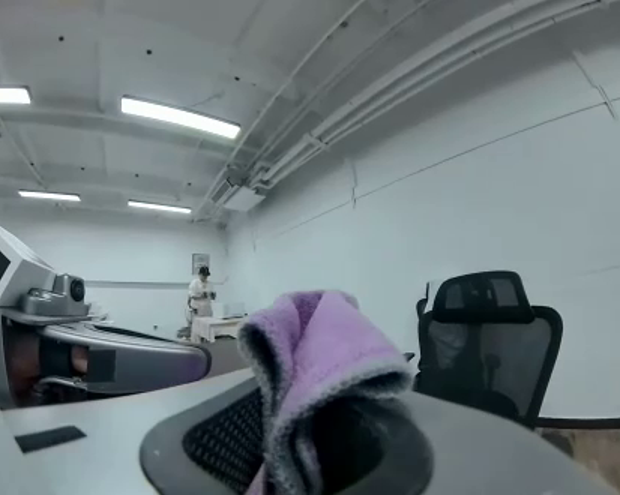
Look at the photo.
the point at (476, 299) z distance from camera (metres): 0.69
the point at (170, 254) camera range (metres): 4.73
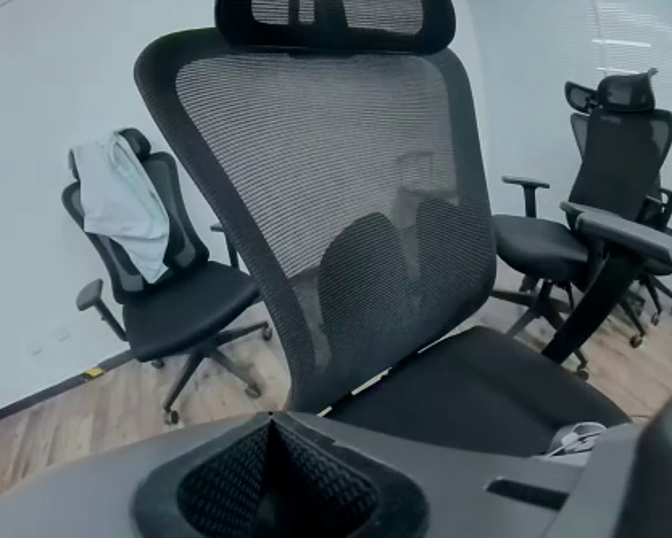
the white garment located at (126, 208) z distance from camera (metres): 0.72
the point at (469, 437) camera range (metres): 0.33
